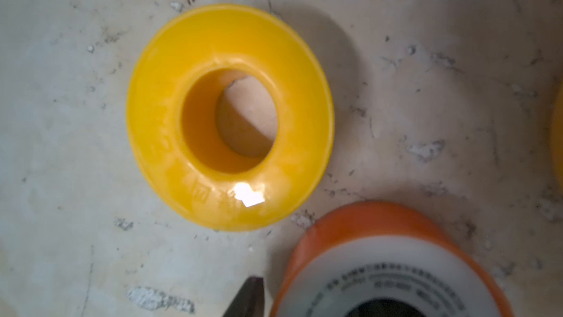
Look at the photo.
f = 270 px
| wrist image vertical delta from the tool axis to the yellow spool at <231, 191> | Up 4.3 cm |
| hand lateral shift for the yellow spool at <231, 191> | Left 1.9 cm |
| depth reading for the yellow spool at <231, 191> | 7.4 cm |
